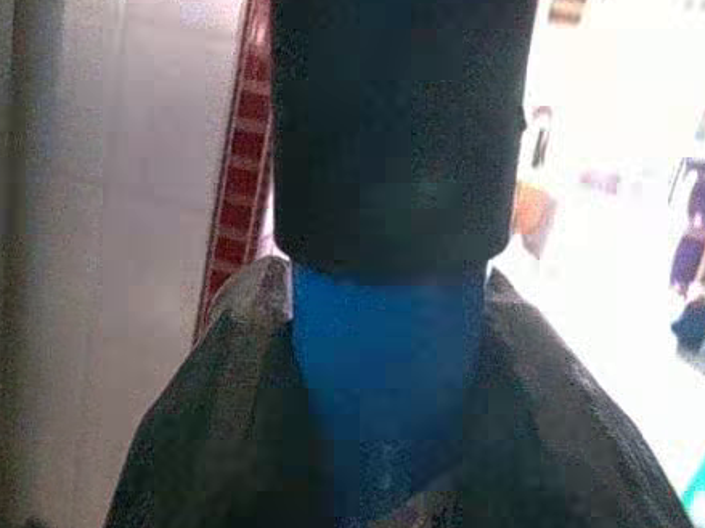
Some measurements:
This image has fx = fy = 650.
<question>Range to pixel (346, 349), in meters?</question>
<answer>0.066 m</answer>
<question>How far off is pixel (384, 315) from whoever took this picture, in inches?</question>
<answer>2.5 in</answer>
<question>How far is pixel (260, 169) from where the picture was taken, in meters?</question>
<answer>0.822 m</answer>
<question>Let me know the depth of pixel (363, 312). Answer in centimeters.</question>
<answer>6.4 cm</answer>
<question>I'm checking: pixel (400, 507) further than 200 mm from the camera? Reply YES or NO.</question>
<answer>NO</answer>
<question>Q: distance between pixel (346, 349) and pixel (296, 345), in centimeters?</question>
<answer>0.8 cm</answer>
